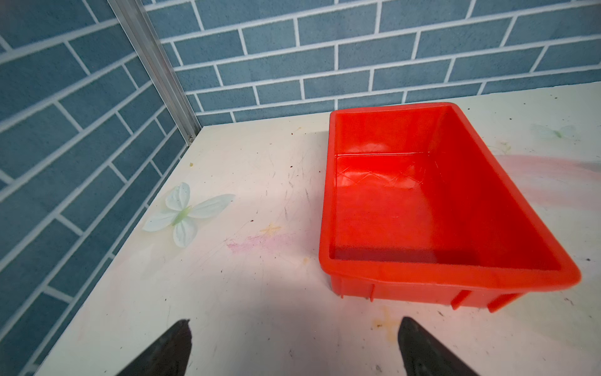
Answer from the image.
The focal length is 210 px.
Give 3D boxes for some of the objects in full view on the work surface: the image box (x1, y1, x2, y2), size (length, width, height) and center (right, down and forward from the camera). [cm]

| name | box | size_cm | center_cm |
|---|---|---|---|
| red plastic tray | [319, 103, 581, 312] | [19.6, 14.1, 5.9] | [9.7, 0.4, 20.7] |

